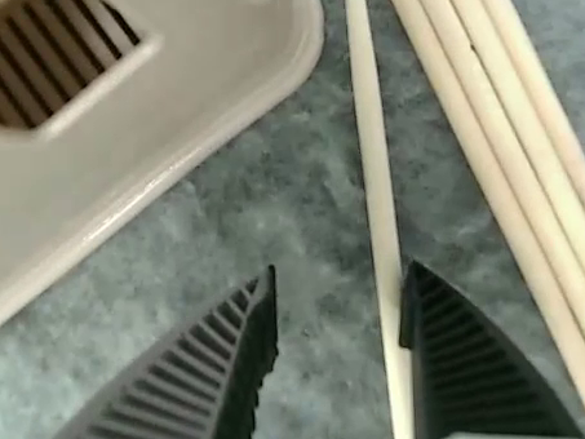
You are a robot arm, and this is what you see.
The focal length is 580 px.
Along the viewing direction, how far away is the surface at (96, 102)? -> 8.9 centimeters
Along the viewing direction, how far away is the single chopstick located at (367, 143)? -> 13.1 centimeters
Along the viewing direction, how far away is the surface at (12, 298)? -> 14.4 centimeters
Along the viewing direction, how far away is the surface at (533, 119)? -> 12.4 centimeters
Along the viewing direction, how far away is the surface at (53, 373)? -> 14.9 centimeters
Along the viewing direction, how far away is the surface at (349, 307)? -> 13.5 centimeters
